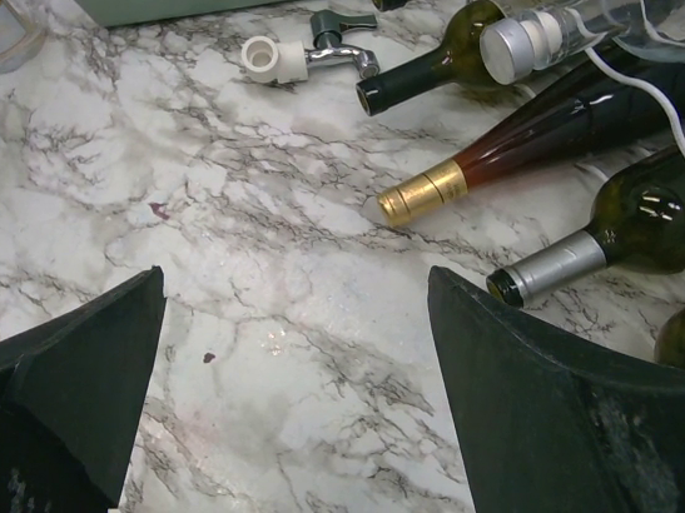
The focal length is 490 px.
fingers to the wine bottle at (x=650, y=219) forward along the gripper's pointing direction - 4.2 in
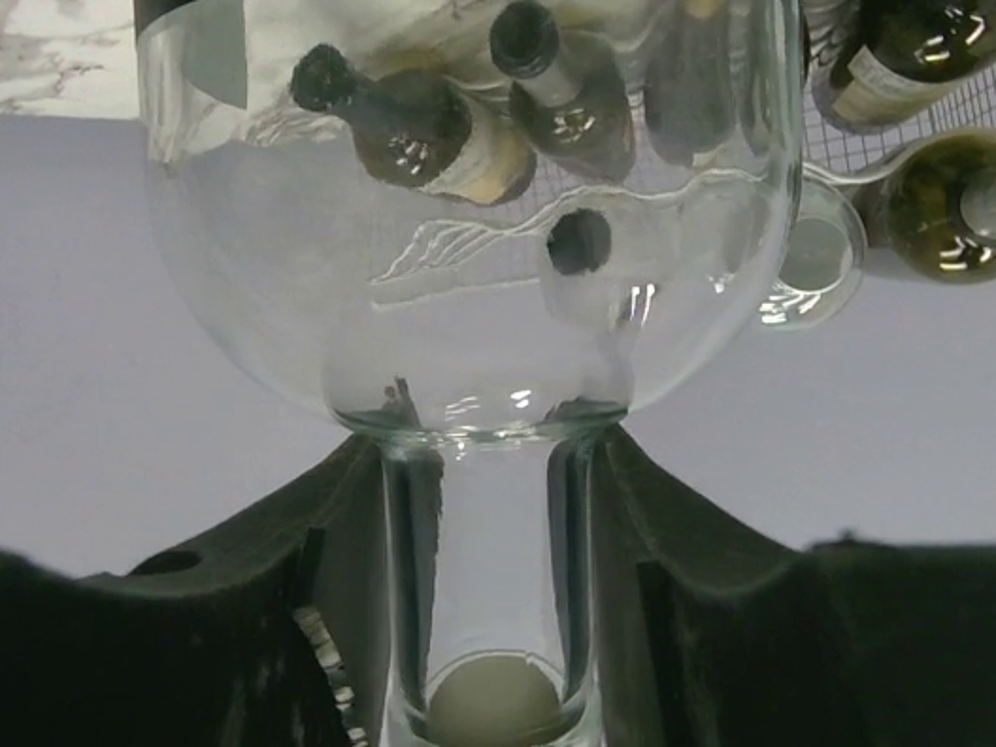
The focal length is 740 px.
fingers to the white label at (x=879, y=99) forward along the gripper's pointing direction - 10.3 in
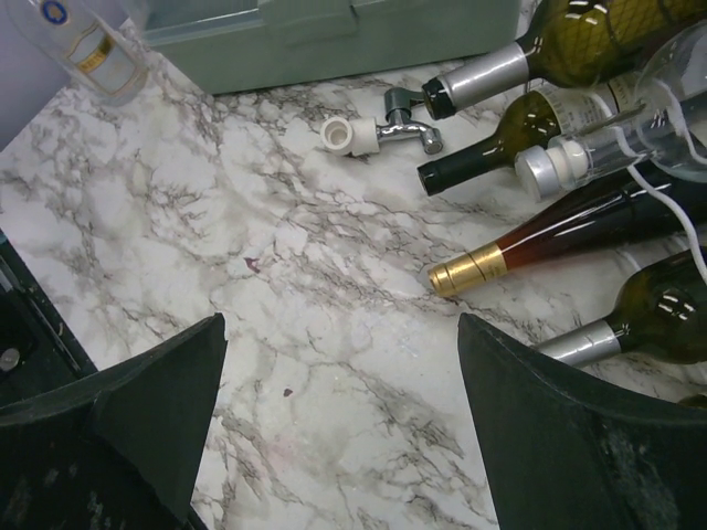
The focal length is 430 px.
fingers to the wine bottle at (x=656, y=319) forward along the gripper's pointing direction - 3.2 in
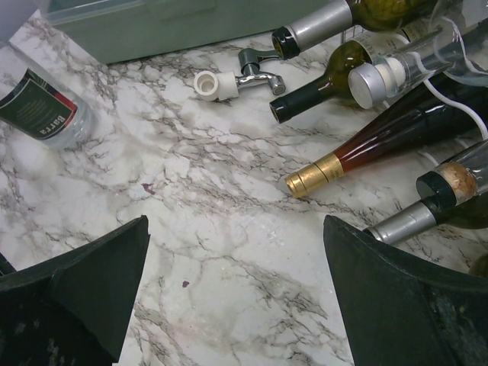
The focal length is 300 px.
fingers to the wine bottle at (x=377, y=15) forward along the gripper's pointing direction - 8.0 in
